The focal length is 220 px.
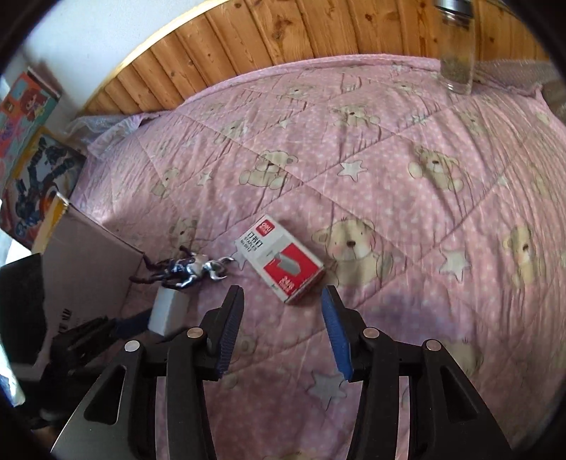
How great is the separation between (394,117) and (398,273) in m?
0.19

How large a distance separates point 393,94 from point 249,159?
0.23 m

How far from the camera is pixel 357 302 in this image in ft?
0.45

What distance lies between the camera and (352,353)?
0.226ft

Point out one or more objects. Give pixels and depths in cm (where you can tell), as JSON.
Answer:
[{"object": "wooden wall panelling", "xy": [283, 39]}, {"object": "staple box", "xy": [283, 262], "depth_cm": 15.4}, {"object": "glass jar", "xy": [456, 50]}]

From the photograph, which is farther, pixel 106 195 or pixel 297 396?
pixel 106 195

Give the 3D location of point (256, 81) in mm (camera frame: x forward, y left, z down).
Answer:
(378, 49, -324)

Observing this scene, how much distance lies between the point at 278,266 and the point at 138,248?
0.20m

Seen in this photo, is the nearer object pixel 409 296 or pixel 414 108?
pixel 409 296

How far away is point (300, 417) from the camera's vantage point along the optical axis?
10.9cm

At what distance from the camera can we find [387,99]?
23.0 centimetres

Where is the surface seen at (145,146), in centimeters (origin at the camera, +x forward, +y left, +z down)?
(41.8, 32.2, -21.1)

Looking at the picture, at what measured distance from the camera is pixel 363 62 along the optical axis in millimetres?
297

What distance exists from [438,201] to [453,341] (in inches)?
4.44

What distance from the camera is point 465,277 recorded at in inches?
4.49

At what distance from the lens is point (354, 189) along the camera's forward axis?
0.18 metres

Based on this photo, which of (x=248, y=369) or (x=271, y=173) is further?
(x=271, y=173)

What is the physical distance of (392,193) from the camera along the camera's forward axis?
167mm
